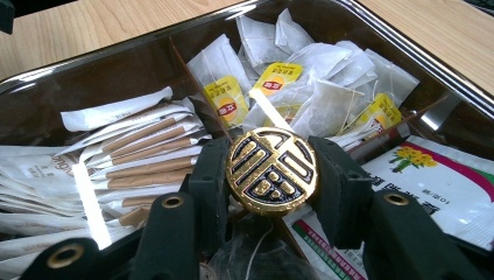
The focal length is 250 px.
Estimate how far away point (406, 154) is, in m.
0.148
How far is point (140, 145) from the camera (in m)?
0.143
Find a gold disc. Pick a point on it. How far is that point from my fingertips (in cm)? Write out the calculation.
Where the fingertips would meet: at (266, 154), depth ≈ 11.2 cm
Gold disc: at (272, 165), depth ≈ 8.0 cm
Ahead = object depth - fingertip depth = 8.0 - 11.2 = -3.2 cm
Right of the fingertips ≈ -0.1 cm
Down from the fingertips ≈ 0.1 cm
Total distance = sqrt(ahead^2 + right^2 + down^2) = sqrt((-3.2)^2 + (-0.1)^2 + 0.1^2) = 3.2 cm
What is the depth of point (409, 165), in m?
0.139
